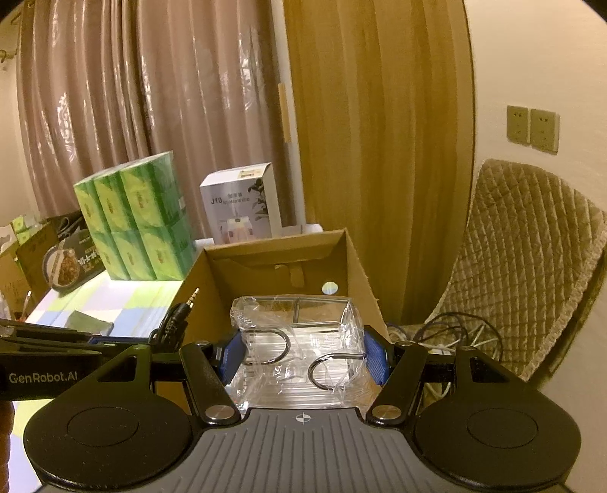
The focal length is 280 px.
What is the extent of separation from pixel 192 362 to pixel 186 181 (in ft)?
5.13

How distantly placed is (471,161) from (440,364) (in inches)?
31.89

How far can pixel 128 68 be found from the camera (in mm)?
1008

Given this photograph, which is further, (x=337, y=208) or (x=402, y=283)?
(x=402, y=283)

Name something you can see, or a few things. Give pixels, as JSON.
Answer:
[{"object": "clear plastic-wrapped rack", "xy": [300, 341]}]

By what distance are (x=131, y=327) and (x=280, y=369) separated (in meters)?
0.46

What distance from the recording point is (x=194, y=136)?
1.32 m

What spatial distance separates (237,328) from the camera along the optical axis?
0.13m

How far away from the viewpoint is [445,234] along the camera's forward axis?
2.610 ft

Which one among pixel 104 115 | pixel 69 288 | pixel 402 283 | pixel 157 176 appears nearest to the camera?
pixel 157 176

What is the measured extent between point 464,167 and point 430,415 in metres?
0.83

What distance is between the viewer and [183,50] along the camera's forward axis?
1067 millimetres

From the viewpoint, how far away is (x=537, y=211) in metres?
0.42

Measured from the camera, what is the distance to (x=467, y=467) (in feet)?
0.12

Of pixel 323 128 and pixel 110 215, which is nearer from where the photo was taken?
pixel 110 215

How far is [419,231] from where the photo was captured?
78.1 cm

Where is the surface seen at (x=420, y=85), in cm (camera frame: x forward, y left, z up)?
(57.0, -29.8, 44.8)

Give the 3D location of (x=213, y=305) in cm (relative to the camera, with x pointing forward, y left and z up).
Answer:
(40.2, 13.2, -6.2)
